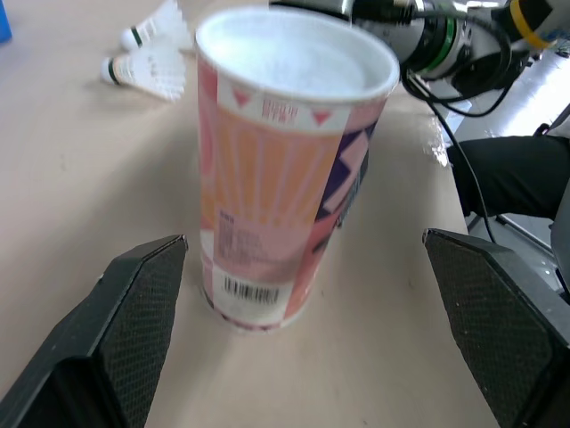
Give the depth of the spot at [85, 171] relative to the camera.

25.9 centimeters

Report the depth value at the spot at [361, 224].

25.9 centimeters

Which of the two, the spot at [161, 321] or the spot at [223, 308], is further from the camera?

the spot at [223, 308]

please estimate depth for the spot at [301, 238]

13.6 centimeters

How far does the camera sit from the spot at [378, 414]?

16.8 centimeters

depth from camera for the spot at [245, 31]

12.2 centimeters

